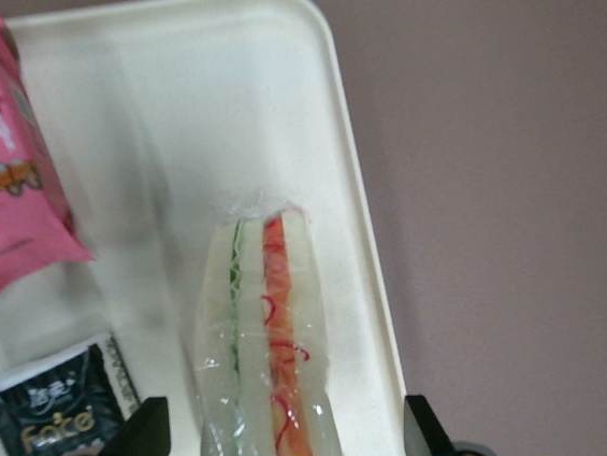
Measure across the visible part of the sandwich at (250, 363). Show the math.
Real size ≈ 5.0 cm
Endpoints: (195, 366), (327, 361)
Size in pixels = sqrt((327 - 195)^2 + (366 - 361)^2) = 132 px
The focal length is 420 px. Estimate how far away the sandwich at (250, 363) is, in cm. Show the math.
Distance = focal length * real size / size in pixels = 420 * 5.0 / 132 = 15.9 cm
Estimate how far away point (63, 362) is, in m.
0.19
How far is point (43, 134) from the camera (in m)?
0.21
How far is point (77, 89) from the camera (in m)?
0.21
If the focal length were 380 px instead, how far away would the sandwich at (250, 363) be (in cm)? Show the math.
Distance = focal length * real size / size in pixels = 380 * 5.0 / 132 = 14.4 cm
